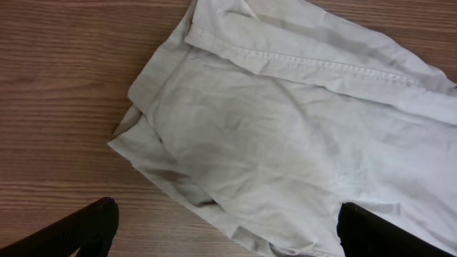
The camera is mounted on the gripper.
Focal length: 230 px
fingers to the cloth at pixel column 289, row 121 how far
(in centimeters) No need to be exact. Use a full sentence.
The distance separating the cloth at pixel column 289, row 121 from the fingertips is 22 centimeters.

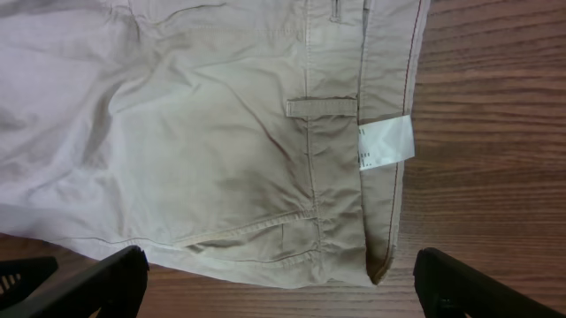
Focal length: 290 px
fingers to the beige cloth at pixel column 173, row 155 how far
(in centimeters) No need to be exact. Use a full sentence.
The distance separating the beige cloth at pixel column 173, row 155 from the fingertips is 22 centimeters.

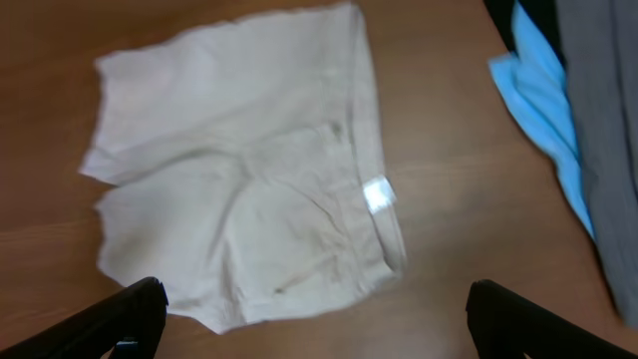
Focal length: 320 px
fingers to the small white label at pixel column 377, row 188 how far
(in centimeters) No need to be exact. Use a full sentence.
The distance separating the small white label at pixel column 377, row 188 from the fingertips is 40 centimeters.

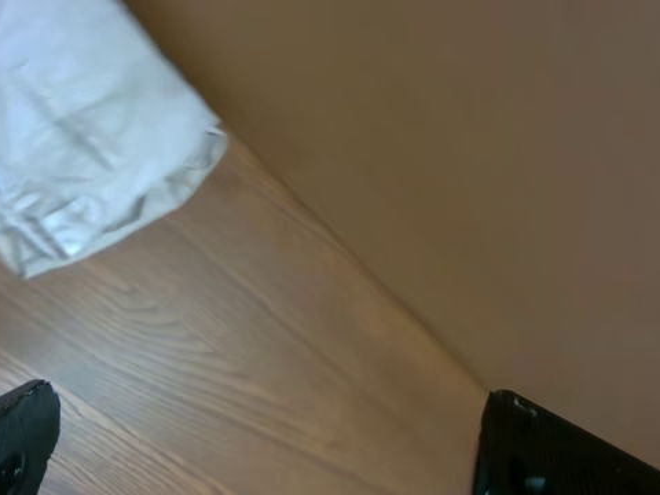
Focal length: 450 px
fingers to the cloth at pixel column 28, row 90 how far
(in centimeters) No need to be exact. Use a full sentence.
The distance separating the cloth at pixel column 28, row 90 from the fingertips is 44 centimeters.

